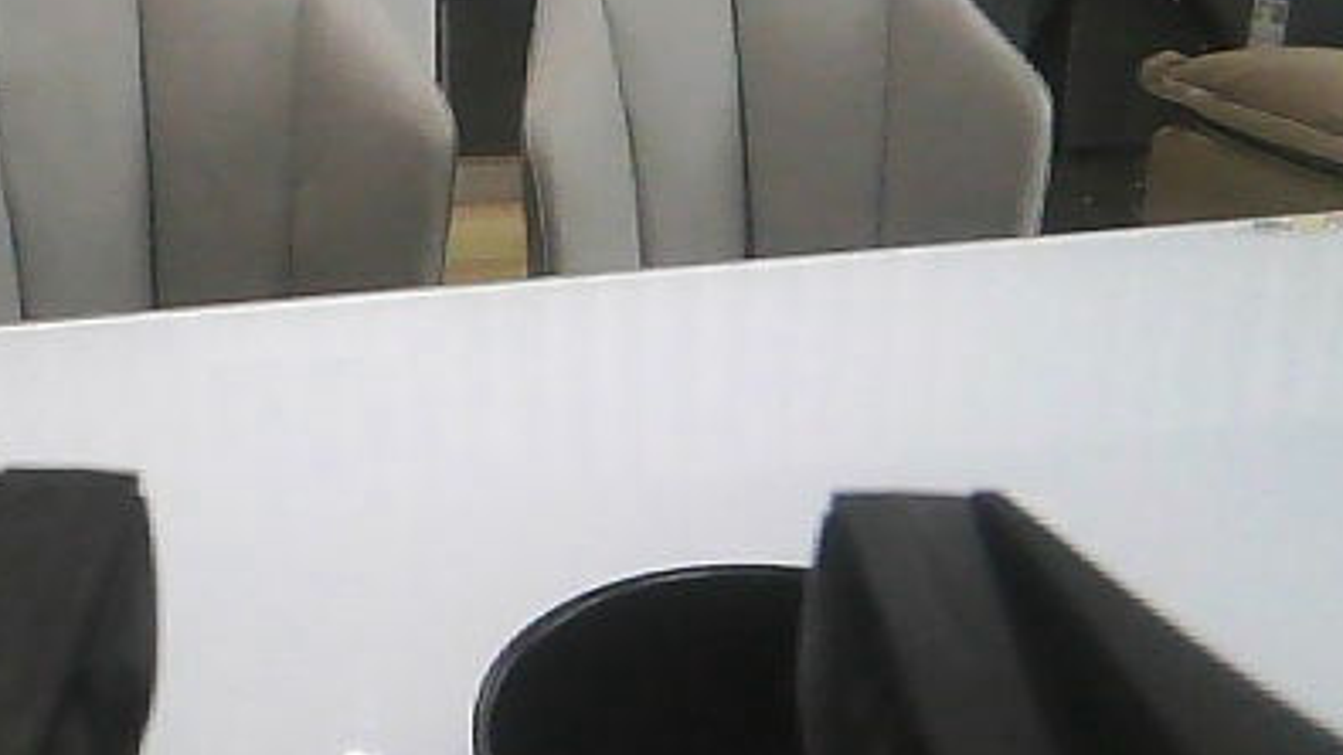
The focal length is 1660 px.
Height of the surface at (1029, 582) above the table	29.8 cm
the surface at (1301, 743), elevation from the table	30.0 cm
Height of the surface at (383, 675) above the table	0.0 cm
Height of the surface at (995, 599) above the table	29.7 cm
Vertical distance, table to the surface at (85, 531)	29.9 cm
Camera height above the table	34.7 cm
